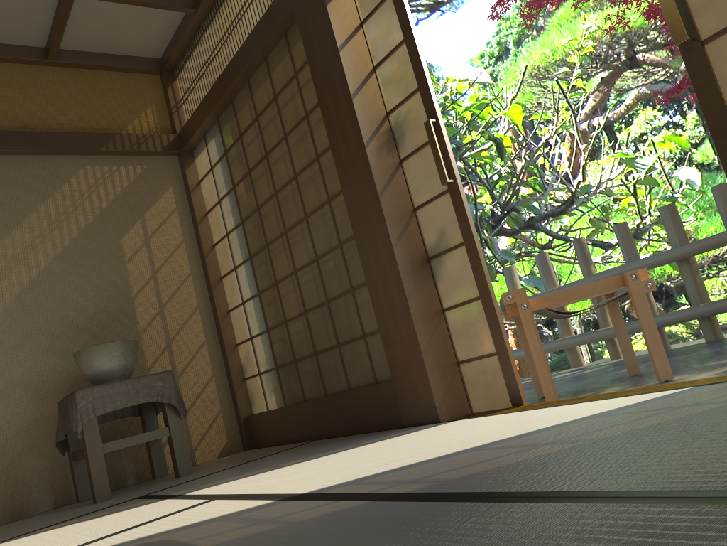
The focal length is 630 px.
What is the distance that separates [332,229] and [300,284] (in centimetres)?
49

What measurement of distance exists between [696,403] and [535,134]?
7533mm

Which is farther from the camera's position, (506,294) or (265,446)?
(265,446)

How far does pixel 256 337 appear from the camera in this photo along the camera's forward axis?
13.9ft

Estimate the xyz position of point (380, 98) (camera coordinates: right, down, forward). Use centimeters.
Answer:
(8, -85, 309)

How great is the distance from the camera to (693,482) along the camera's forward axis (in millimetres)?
907

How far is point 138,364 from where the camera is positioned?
416 cm

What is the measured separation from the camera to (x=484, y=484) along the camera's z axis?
1.26 m

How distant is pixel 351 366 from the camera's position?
134 inches

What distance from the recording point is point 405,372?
9.48 feet

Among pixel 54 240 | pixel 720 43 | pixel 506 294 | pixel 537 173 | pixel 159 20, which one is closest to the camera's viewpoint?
pixel 720 43

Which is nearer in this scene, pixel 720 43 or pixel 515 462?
pixel 515 462

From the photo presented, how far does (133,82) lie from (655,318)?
169 inches

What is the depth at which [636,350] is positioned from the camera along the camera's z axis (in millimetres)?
7927

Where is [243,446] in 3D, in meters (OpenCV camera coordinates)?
(-0.84, 1.21, 4.39)

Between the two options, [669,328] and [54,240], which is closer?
[54,240]

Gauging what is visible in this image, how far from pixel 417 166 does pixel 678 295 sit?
597 centimetres

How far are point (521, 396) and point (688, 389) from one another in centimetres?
88

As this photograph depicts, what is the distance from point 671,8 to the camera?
6.28 feet

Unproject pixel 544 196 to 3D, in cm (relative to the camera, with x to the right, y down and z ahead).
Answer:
(245, -103, 849)

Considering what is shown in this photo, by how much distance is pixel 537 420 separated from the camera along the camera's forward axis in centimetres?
197

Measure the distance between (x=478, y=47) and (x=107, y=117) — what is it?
6033 millimetres

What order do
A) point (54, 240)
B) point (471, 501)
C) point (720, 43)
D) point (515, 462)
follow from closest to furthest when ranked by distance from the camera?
point (471, 501)
point (515, 462)
point (720, 43)
point (54, 240)
